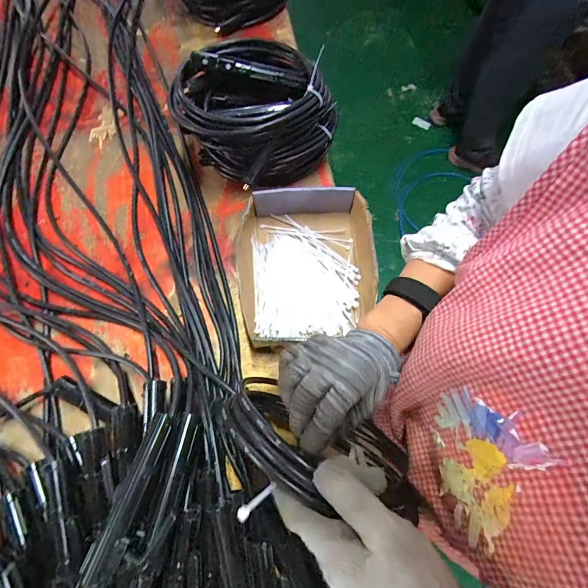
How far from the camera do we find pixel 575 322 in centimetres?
18.2

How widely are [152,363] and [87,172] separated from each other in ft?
1.267

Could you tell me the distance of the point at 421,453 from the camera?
11.17 inches

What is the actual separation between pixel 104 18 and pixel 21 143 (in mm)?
360

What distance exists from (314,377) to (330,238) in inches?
13.21

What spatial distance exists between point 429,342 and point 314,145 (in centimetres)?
41.2

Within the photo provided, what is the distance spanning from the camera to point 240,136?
493mm

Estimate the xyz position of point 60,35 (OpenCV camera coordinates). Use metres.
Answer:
(-0.500, -0.554, 0.715)

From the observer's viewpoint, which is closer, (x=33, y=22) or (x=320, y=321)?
(x=320, y=321)

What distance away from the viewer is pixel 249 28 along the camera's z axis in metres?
0.733

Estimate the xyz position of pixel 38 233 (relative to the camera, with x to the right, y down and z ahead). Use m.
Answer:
(-0.438, -0.104, 0.573)

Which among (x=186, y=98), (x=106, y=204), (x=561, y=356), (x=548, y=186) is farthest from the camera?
(x=106, y=204)

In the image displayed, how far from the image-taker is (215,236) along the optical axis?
1.890 ft

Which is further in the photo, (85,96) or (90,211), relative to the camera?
(85,96)

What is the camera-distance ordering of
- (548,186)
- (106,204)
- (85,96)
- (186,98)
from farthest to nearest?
(85,96)
(106,204)
(186,98)
(548,186)

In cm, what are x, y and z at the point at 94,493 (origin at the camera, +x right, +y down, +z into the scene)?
(-23.3, 23.2, 39.0)

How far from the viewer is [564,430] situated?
0.187 meters

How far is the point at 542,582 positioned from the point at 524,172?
0.877 ft

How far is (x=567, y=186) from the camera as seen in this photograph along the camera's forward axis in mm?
200

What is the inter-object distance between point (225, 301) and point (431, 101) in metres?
1.585

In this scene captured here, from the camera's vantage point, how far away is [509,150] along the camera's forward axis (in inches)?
10.50

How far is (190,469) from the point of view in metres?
0.386

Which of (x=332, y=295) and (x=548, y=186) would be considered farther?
(x=332, y=295)
